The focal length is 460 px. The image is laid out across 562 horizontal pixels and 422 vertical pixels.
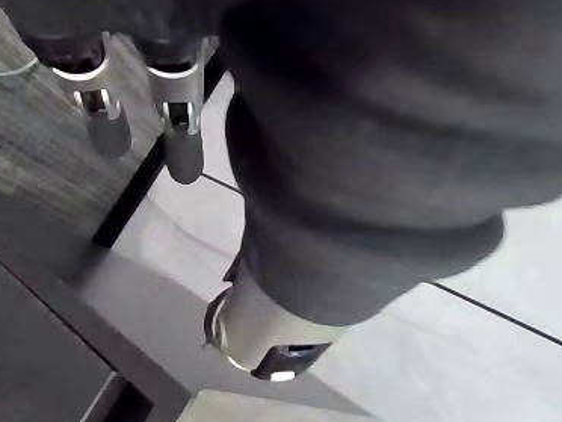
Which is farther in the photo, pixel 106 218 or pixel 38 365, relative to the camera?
pixel 106 218

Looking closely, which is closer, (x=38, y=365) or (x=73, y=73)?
(x=73, y=73)

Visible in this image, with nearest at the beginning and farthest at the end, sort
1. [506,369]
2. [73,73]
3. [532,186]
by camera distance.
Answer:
[532,186], [73,73], [506,369]

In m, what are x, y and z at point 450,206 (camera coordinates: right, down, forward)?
(0.023, 0.000, 0.063)

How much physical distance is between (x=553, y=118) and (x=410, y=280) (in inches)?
1.18

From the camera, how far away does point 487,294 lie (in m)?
0.599

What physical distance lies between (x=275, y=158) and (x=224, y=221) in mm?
717

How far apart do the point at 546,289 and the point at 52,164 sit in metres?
0.748

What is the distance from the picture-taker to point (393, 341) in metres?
0.613

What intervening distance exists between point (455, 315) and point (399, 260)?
0.583m

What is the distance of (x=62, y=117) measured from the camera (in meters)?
0.732

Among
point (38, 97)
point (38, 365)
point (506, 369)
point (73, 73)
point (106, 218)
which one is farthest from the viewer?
point (106, 218)

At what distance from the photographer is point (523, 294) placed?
1.919 ft

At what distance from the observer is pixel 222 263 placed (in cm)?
74.3

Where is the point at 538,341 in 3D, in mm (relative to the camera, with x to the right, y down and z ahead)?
(303, 155, 561)

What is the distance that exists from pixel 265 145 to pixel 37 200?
2.623 feet

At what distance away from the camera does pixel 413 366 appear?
0.593 meters

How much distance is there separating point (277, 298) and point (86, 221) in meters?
0.841

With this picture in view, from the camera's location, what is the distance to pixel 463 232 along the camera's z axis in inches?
2.74

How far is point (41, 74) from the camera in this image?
0.681m

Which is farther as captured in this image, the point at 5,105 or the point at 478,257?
the point at 5,105

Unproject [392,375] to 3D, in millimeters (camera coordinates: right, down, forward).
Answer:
(143, 215, 597)

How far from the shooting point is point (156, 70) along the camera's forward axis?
0.127 meters
